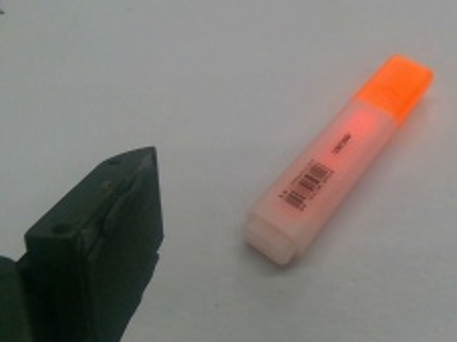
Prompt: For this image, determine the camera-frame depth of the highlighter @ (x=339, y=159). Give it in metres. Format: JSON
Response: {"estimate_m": 0.175}

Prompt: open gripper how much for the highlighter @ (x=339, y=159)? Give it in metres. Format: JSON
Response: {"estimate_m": 0.024}

